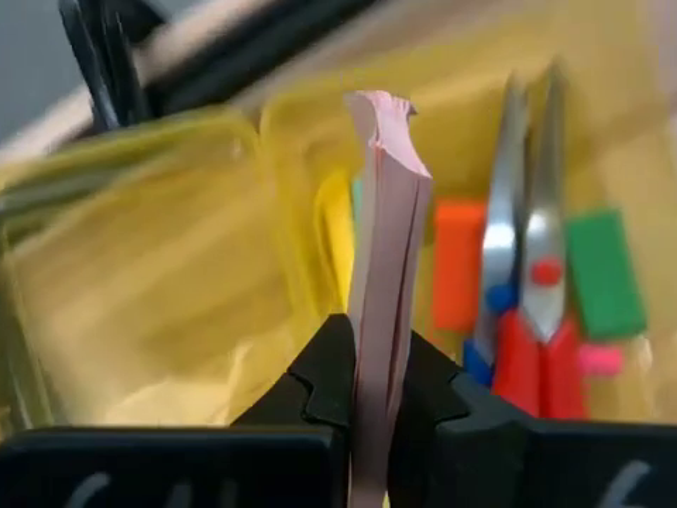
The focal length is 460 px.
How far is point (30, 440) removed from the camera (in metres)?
0.03

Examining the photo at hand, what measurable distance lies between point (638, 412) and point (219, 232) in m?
0.18

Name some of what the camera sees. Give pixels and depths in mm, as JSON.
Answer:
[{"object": "orange block", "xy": [460, 264], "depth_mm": 177}, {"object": "thin pink strip", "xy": [387, 268], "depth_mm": 70}, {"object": "green block", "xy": [602, 273], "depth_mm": 171}]

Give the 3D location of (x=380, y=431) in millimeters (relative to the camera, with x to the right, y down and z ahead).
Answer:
(7, 29, 74)

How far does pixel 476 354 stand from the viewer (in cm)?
17.3

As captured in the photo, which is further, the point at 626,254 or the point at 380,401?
the point at 626,254

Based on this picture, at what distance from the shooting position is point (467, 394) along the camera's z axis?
0.07 m

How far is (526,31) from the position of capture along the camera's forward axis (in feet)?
0.60

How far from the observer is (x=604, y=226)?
172mm

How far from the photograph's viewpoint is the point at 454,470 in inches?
2.09

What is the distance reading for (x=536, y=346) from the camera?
167 mm

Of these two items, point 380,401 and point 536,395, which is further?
point 536,395

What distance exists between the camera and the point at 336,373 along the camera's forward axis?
0.07 metres

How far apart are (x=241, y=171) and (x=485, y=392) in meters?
0.15

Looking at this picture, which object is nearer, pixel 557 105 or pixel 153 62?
pixel 557 105

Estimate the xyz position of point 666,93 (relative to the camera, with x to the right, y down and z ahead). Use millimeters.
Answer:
(125, -61, 176)

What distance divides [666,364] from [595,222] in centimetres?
6.2

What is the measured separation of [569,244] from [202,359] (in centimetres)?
15.9
